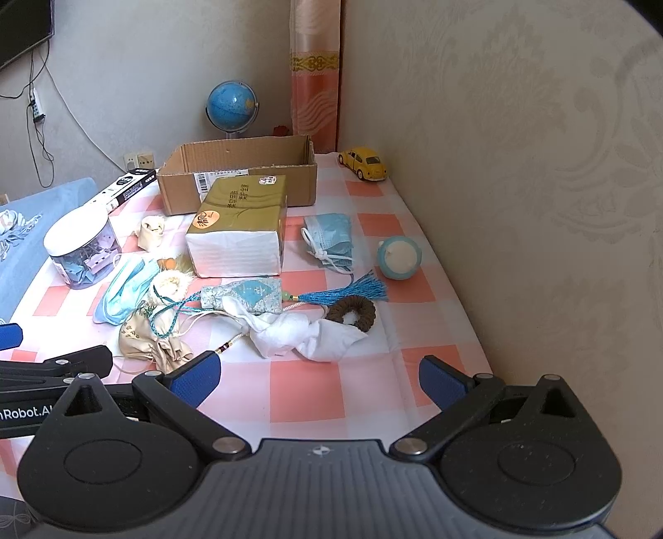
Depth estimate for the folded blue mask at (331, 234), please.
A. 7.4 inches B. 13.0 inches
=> B
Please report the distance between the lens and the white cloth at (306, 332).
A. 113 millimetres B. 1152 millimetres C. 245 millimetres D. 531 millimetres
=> C
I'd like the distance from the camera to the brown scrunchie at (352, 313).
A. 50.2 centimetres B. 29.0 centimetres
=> B
